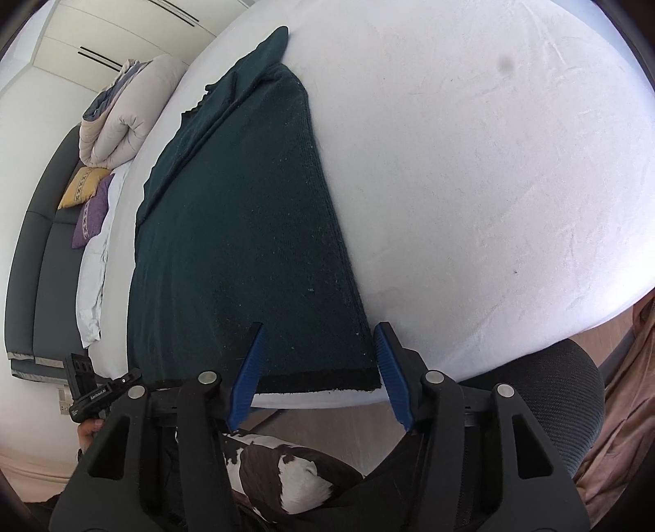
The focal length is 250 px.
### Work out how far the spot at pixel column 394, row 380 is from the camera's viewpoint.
Around 84mm.

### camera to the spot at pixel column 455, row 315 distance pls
Around 115mm.

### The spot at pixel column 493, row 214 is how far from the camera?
Around 108mm.

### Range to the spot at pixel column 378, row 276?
Around 143mm.

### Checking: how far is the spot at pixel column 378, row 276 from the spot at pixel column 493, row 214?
Around 74mm.

